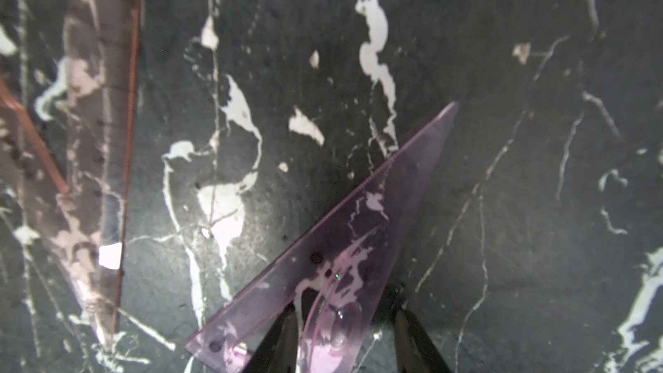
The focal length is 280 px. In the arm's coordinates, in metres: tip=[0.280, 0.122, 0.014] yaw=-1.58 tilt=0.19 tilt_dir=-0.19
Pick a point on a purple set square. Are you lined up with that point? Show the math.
Purple set square: at (349, 226)
Going straight down, the gripper lands at: (349, 321)
Error right in the picture ≈ 0.000 m
Error up in the picture ≈ 0.035 m
Picture right, in the arm's axes = (cos(yaw), sin(yaw)) = (cos(-1.58), sin(-1.58)) = (-0.009, -1.000)
Picture up, in the arm's axes = (-sin(yaw), cos(yaw)) = (1.000, -0.009)
Move = error right × picture right + error up × picture up = 0.000 × (-0.009, -1.000) + 0.035 × (1.000, -0.009) = (0.035, 0.000) m
Goal = tip + move = (0.280, 0.122) + (0.035, 0.000) = (0.315, 0.122) m
Distance to move = √(0.035² + 0.000²) = 0.035 m
Lined up (within 0.02 m)? 0.035 ≥ 0.02, so no
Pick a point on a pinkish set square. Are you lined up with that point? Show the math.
Pinkish set square: at (93, 88)
Going straight down, the gripper lands at: (349, 321)
Error right in the picture ≈ -0.068 m
Error up in the picture ≈ 0.073 m
Picture right, in the arm's axes = (cos(yaw), sin(yaw)) = (cos(-1.58), sin(-1.58)) = (-0.009, -1.000)
Picture up, in the arm's axes = (-sin(yaw), cos(yaw)) = (1.000, -0.009)
Move = error right × picture right + error up × picture up = -0.068 × (-0.009, -1.000) + 0.073 × (1.000, -0.009) = (0.074, 0.067) m
Goal = tip + move = (0.280, 0.122) + (0.074, 0.067) = (0.354, 0.189) m
Distance to move = √(0.074² + 0.067²) = 0.100 m
Lined up (within 0.02 m)? 0.100 ≥ 0.02, so no
